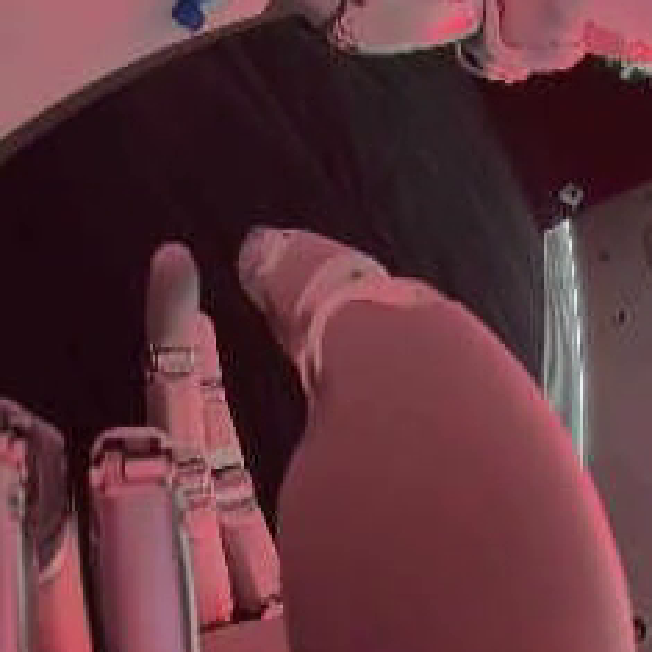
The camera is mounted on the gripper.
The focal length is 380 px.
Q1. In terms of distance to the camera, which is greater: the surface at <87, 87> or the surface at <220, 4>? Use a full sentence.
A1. Of the surface at <87, 87> and the surface at <220, 4>, the more distant from the viewpoint is the surface at <220, 4>.

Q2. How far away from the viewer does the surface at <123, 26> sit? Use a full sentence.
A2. Measured from the camera, the surface at <123, 26> is 206 mm away.

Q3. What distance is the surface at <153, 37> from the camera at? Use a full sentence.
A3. Measured from the camera, the surface at <153, 37> is 251 mm away.

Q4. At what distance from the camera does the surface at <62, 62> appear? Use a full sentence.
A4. The photo places the surface at <62, 62> at a depth of 178 mm.

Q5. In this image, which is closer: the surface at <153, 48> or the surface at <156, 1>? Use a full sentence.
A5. Between the surface at <153, 48> and the surface at <156, 1>, the lens is nearest to the surface at <156, 1>.

